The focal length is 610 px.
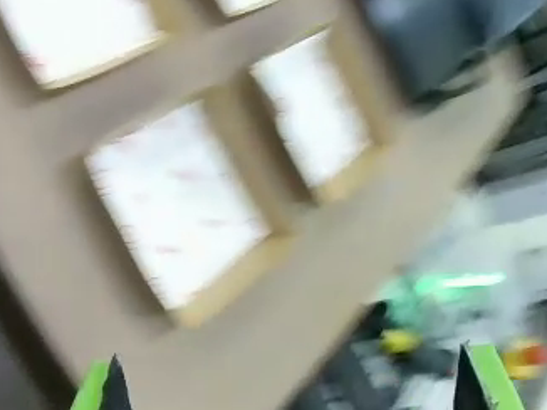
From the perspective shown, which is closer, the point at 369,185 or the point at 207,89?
the point at 207,89

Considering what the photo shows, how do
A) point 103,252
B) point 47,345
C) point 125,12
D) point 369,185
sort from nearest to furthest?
point 47,345 < point 103,252 < point 125,12 < point 369,185

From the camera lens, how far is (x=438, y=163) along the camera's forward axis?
724 mm

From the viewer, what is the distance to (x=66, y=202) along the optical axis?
0.397 m

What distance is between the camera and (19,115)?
384mm

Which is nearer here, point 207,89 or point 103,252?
point 103,252

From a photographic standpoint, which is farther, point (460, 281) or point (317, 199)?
point (460, 281)

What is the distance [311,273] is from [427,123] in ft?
0.941

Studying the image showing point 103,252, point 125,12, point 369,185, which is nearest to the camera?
point 103,252

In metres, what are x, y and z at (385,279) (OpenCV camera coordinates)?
(0.115, 0.077, 0.617)

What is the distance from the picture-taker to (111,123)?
0.433 m

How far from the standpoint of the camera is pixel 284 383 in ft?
1.634

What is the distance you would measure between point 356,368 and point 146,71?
485 millimetres

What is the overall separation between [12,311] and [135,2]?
0.857ft

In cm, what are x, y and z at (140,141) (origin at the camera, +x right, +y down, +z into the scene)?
(-10.0, -4.7, 44.7)

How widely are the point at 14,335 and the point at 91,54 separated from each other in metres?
0.210

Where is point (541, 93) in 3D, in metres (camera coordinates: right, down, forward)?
(1.101, -0.450, 2.306)

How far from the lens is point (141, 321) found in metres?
0.420

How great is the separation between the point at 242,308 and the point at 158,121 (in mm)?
162

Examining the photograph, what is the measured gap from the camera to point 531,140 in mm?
2411

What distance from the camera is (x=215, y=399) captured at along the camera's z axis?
1.472 ft

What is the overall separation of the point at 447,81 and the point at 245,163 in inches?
14.46

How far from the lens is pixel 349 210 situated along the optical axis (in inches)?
23.50
